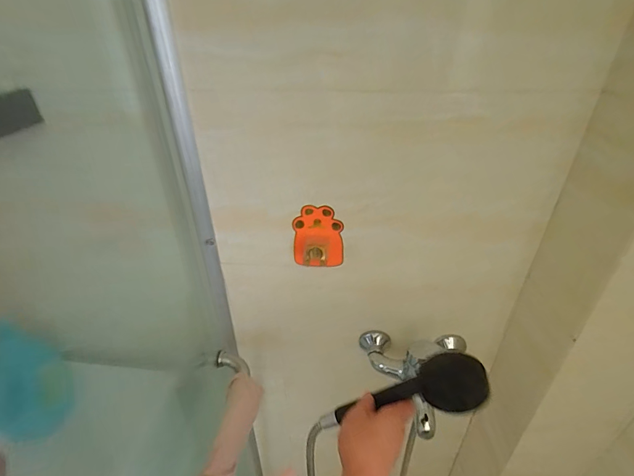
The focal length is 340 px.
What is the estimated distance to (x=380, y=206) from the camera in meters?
0.560

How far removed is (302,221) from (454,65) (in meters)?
0.314

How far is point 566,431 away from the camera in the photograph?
1.889 feet

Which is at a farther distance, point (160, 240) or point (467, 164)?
point (160, 240)

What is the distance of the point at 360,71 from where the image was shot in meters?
0.462

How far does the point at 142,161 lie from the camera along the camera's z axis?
0.644 metres

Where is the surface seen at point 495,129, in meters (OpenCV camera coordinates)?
(0.259, -0.157, 0.494)

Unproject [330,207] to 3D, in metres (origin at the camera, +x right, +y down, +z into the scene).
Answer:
(0.023, -0.050, 0.561)

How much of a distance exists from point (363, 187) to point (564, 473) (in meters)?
0.672

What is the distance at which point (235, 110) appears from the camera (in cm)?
50.5

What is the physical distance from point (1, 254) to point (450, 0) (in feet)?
3.215

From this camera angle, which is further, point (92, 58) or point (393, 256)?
point (393, 256)

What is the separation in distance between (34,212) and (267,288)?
0.506 meters

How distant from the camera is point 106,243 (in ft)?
2.429

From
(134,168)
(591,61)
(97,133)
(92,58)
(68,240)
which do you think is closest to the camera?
(591,61)

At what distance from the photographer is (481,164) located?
1.699 feet

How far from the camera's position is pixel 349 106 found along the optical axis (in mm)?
484

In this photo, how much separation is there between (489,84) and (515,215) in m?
0.211

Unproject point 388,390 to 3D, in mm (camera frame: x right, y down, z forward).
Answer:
(101, 215, 479)

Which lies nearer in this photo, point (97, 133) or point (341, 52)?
point (341, 52)

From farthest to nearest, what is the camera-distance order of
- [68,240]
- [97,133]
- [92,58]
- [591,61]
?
[68,240]
[97,133]
[92,58]
[591,61]

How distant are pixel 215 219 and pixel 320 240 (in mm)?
186

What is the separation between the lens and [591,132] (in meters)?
0.466
